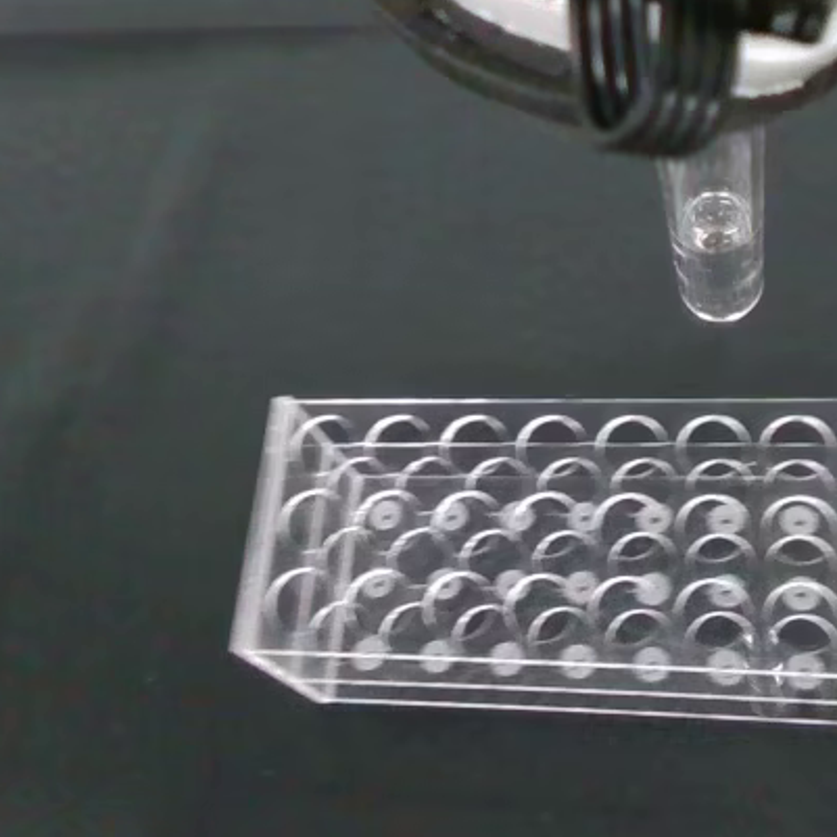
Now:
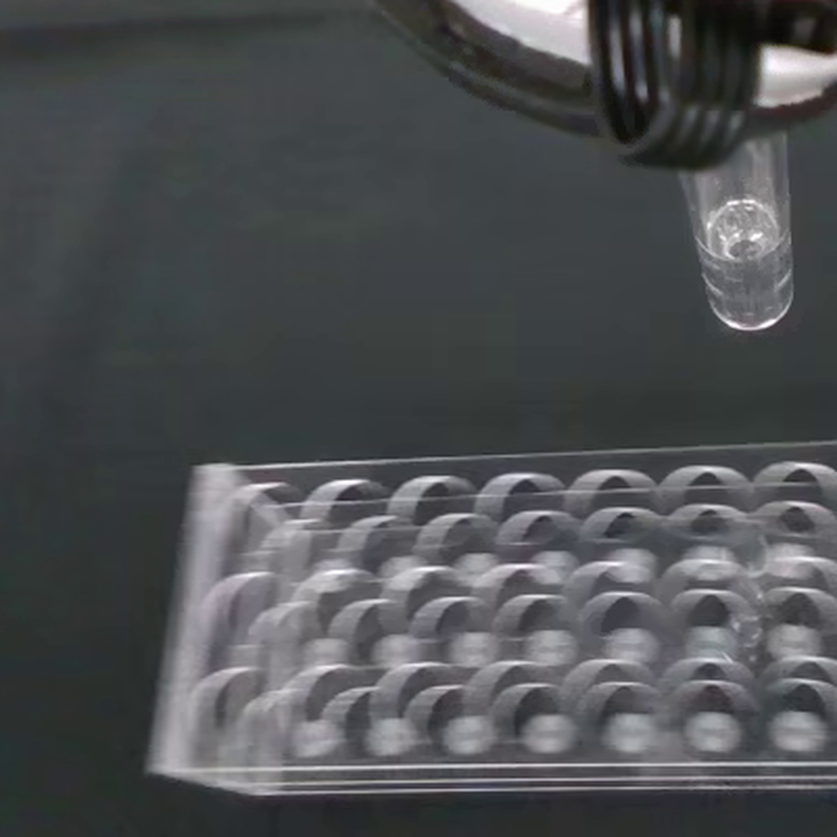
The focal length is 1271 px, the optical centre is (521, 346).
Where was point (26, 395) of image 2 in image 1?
[118, 348]
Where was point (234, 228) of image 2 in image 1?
[310, 209]
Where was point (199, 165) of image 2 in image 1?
[282, 153]
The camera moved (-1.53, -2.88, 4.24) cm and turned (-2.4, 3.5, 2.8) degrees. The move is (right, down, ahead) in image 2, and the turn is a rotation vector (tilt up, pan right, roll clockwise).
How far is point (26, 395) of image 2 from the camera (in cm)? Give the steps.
Match in image 1: (118, 348)
Lens distortion: small
With the camera's turn undone = (118, 348) rotated by (2.4, -3.5, -2.8) degrees = (30, 316)
Parallax in y = 316 − 395 = -79 px
Pixels from centre = 316 − 346 = -30 px
Depth = (focal length × move down − pixels from centre × move ahead) ÷ parallax = (1271 × (-2.88) − (-30) × 4.24) ÷ (-79) = (-3660.48 − (-127.2)) ÷ (-79) = -3533.28 ÷ (-79) = 44.7 cm
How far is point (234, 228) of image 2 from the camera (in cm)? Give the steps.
Match in image 1: (310, 209)
Lens distortion: small
With the camera's turn undone = (310, 209) rotated by (2.4, -3.5, -2.8) degrees = (220, 165)
Parallax in y = 165 − 228 = -63 px
Pixels from centre = 165 − 346 = -181 px
Depth = (focal length × move down − pixels from centre × move ahead) ÷ parallax = (1271 × (-2.88) − (-181) × 4.24) ÷ (-63) = (-3660.48 − (-767.44)) ÷ (-63) = -2893.04 ÷ (-63) = 45.9 cm
